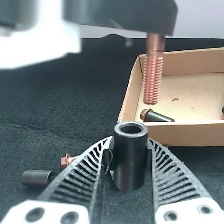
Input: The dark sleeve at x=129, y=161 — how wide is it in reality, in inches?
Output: My estimate is 0.8in.
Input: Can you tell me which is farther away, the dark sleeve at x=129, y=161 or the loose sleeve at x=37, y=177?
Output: The loose sleeve, it's more distant.
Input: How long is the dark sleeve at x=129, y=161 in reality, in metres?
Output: 0.042m end to end.
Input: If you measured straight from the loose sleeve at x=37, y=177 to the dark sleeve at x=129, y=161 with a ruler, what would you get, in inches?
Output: It comes to 7.0in.
